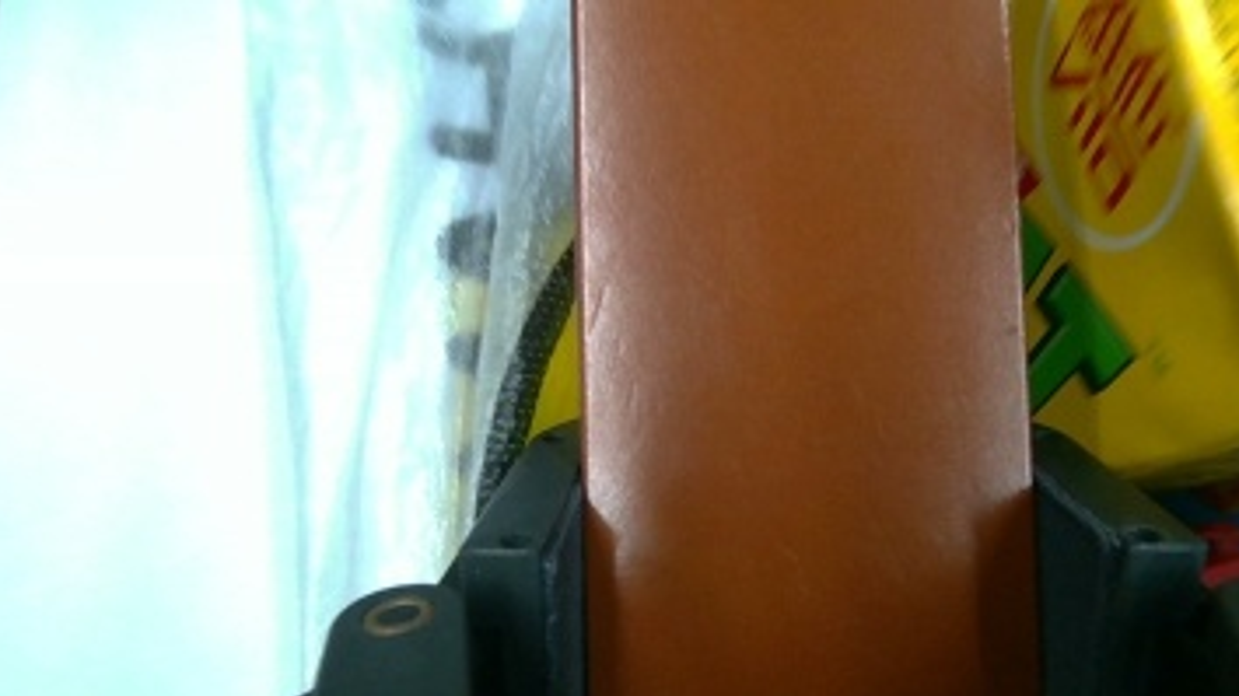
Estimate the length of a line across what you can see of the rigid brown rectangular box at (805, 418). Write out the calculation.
Physical span ≈ 4.7 cm
Edges: (587, 424), (1027, 412)
Apparent span = sqrt((1027 - 587)^2 + (424 - 412)^2) = 440 px
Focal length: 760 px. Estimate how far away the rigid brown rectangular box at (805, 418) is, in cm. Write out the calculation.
Depth = focal length * physical span / apparent span = 760 * 4.7 / 440 = 8.1 cm
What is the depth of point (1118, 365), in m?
0.086
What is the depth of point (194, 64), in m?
0.175
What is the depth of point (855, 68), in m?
0.080
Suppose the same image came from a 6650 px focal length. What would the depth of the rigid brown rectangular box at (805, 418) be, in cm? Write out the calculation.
Depth = focal length * physical span / apparent span = 6650 * 4.7 / 440 = 71.0 cm
